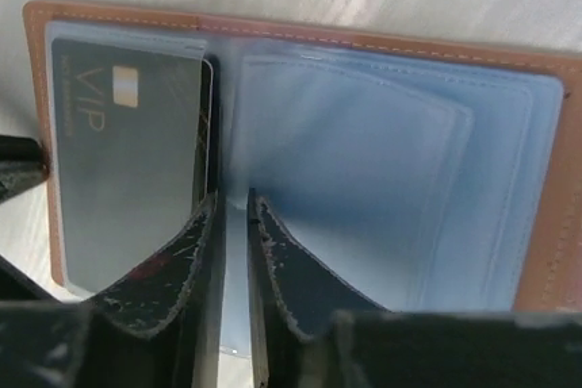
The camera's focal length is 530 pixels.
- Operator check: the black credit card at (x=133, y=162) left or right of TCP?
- Left
